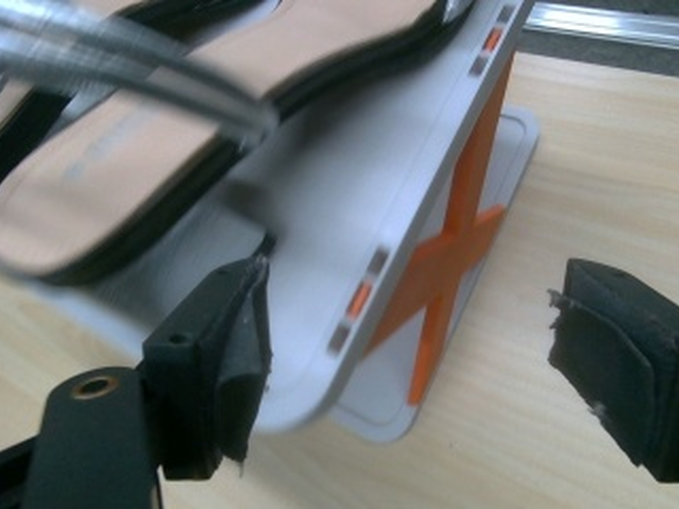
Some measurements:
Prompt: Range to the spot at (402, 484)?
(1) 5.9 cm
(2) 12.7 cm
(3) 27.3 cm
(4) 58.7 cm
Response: 3

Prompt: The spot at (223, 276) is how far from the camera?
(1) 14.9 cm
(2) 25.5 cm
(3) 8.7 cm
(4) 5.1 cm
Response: 3

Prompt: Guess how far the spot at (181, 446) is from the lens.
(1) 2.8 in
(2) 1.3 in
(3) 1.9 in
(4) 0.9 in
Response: 1

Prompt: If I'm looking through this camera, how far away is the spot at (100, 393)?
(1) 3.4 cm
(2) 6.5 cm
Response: 2

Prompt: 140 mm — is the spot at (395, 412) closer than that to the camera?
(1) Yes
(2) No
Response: 2

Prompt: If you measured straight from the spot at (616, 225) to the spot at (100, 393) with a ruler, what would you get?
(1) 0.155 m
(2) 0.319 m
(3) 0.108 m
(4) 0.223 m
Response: 2

